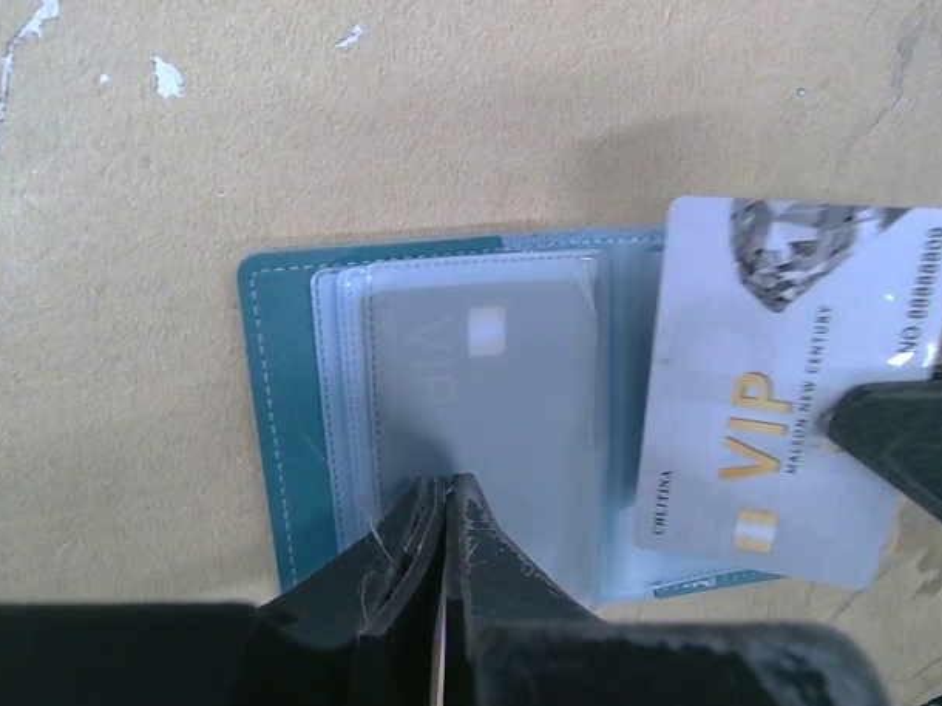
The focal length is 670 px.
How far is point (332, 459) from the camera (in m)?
0.151
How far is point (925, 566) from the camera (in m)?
0.236
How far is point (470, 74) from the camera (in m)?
0.145
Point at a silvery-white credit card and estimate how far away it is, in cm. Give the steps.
Pixel: (805, 300)
Edges: (776, 572), (821, 204)
Size in pixels = √((821 − 776)² + (572 − 204)²) = 371 px
Physical size ≈ 8.1 cm
Distance = focal length × physical size ÷ size in pixels = 670 × 8.1 ÷ 371 = 14.6 cm
